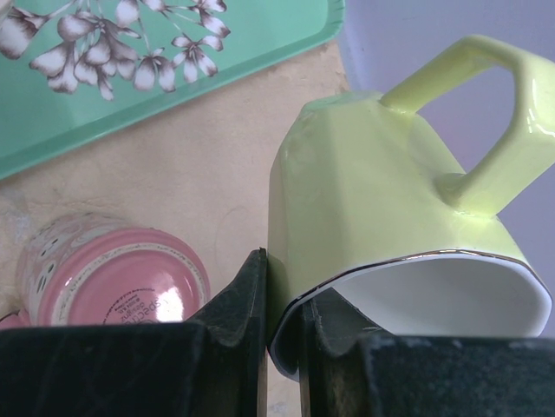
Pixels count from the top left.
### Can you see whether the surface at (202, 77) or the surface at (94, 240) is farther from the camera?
the surface at (202, 77)

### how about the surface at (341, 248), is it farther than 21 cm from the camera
no

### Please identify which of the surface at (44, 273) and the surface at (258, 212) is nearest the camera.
the surface at (44, 273)

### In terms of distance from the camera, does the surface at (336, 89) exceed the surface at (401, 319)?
yes

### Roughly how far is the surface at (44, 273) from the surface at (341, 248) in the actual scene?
16 cm

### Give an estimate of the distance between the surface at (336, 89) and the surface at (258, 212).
17 cm

